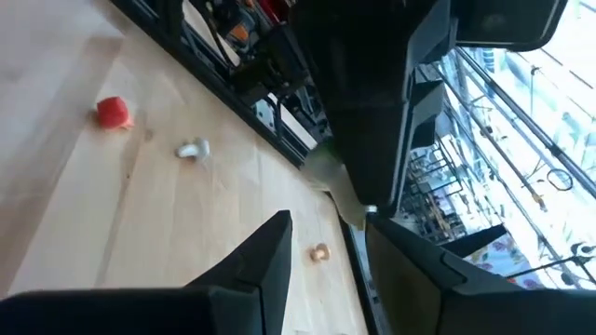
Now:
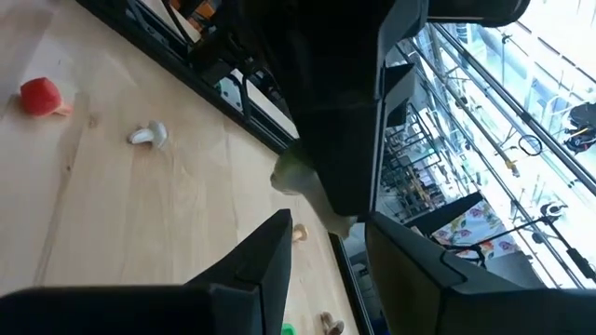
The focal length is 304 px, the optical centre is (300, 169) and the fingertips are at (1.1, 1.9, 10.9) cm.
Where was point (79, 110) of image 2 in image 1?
[138, 124]
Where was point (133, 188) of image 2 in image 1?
[178, 198]
